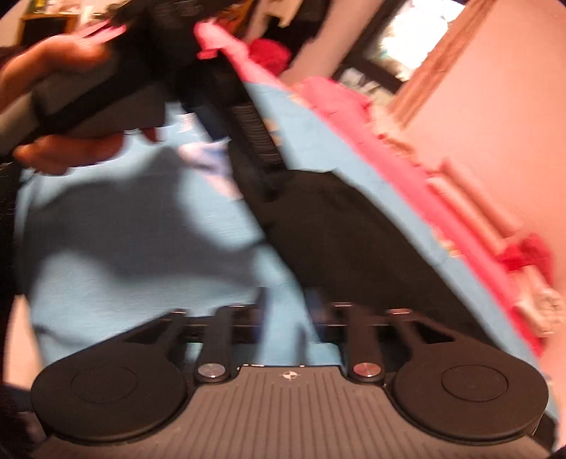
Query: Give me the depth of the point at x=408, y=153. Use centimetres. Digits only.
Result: 125.4
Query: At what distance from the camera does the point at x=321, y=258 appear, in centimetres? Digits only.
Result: 23.5
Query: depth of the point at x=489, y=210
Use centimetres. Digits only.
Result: 87.4
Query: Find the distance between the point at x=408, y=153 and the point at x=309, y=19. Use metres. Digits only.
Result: 1.495
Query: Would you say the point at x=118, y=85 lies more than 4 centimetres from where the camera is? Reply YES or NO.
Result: YES
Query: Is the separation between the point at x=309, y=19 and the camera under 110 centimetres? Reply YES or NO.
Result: NO
